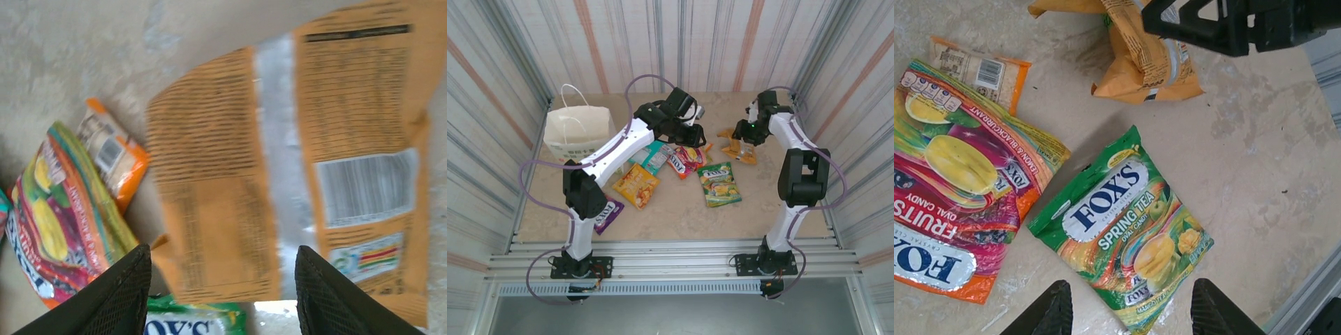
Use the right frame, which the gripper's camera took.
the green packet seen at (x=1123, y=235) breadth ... 5.9 inches.
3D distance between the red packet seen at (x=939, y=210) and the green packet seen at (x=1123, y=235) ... 5.8 inches.
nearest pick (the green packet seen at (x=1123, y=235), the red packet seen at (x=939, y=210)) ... The red packet.
